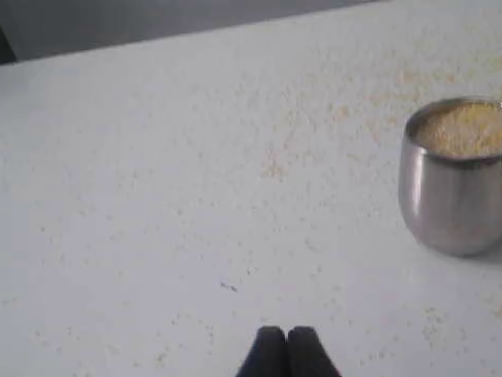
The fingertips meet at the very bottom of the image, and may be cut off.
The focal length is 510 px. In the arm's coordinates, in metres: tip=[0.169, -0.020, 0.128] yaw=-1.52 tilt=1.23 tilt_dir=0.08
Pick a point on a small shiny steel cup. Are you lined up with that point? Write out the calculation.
Small shiny steel cup: pixel (461, 204)
Spot straight below the gripper: below the picture
Gap right in the picture ≈ 0.094 m
Gap up in the picture ≈ 0.156 m
Picture right, in the arm's axes = (cos(yaw), sin(yaw)) = (cos(-1.52), sin(-1.52)) = (0.051, -0.999)
Picture up, in the arm's axes = (-sin(yaw), cos(yaw)) = (0.999, 0.051)
Move = gap right × picture right + gap up × picture up = 0.094 × (0.051, -0.999) + 0.156 × (0.999, 0.051) = (0.161, -0.086) m
Target = tip + move = (0.169, -0.020) + (0.161, -0.086) = (0.330, -0.106) m
Length of the move = √(0.161² + (-0.086)²) = 0.183 m
Lined up (within 0.02 m)? 0.183 ≥ 0.02, so no
